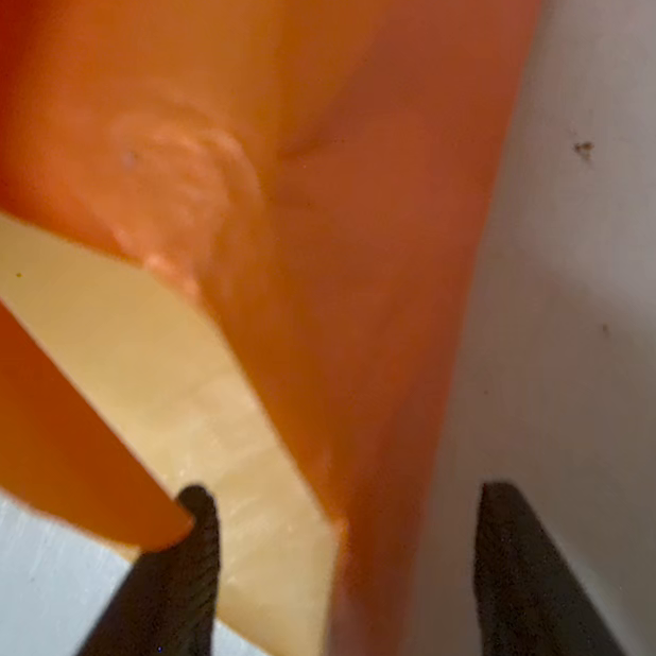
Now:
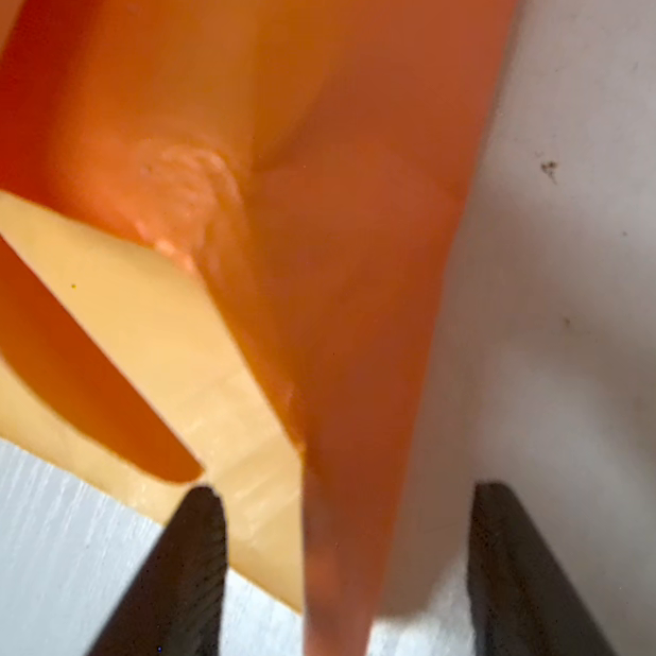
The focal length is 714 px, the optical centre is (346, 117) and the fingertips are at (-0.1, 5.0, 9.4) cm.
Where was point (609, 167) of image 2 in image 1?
[655, 149]
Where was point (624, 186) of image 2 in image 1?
out of view
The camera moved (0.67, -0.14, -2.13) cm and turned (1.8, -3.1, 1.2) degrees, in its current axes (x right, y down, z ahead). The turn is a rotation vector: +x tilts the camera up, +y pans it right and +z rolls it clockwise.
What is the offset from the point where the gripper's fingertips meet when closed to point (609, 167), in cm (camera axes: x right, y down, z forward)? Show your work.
Same point in image 1: (655, 149)
Lens distortion: small
Corrected for the turn = (655, 149) rotated by (-1.8, 3.1, -1.2) degrees = (703, 166)
Shift in x = 703 - 609 = 94 px
Pixels from centre = 703 - 346 = 357 px
Depth = (focal length × move right - pixels from centre × move ahead) / shift = (714 × 0.67 - 357 × (-2.13)) / 94 = (478.38 - (-760.41)) / 94 = 1238.79 / 94 = 13.2 cm
Right of the camera = (x - centre x) × depth / focal length = (609 - 346) × 13.2 / 714 = 4.9 cm
Down from the camera = (y - centre y) × depth / focal length = (167 - 117) × 13.2 / 714 = 0.9 cm
Offset = (right, down, depth) - fingertips = (4.9, 0.9, 13.2) - (-0.1, 5.0, 9.4) = (5.0, -4.1, 3.8) cm
If I closed now, would that point be between the fingertips? no
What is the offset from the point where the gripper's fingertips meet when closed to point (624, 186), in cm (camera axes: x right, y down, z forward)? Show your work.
Same point in image 1: out of view, so can't triangulate
Depth ≈ 12.9 cm
Right of the camera = (x - centre x) × depth / focal length = (624 - 346) × 12.9 / 714 = 5.0 cm
Down from the camera = (y - centre y) × depth / focal length = (186 - 117) × 12.9 / 714 = 1.2 cm
Offset = (right, down, depth) - fingertips = (5.0, 1.2, 12.9) - (-0.1, 5.0, 9.4) = (5.1, -3.8, 3.5) cm
If I closed now, would that point be between the fingertips? no
